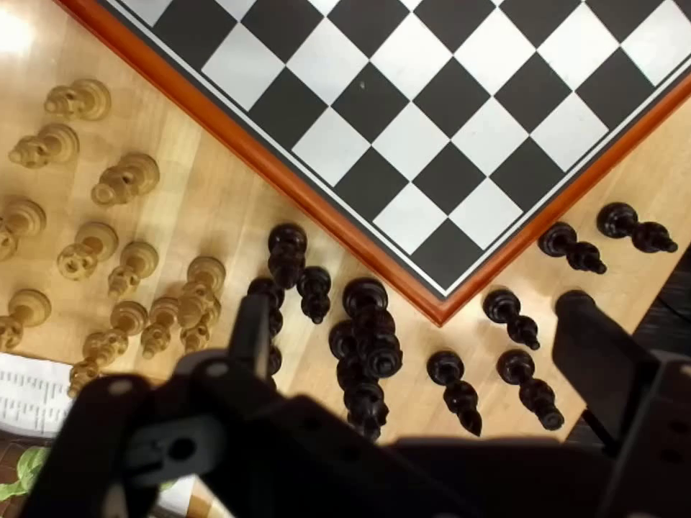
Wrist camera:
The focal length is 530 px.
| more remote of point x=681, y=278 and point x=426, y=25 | point x=681, y=278 |
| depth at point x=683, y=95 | 38.0 centimetres |
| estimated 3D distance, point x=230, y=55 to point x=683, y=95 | 31.2 centimetres |
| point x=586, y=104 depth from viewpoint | 37.6 centimetres |
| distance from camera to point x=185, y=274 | 41.3 centimetres |
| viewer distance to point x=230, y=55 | 34.3 centimetres |
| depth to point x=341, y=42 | 34.7 centimetres |
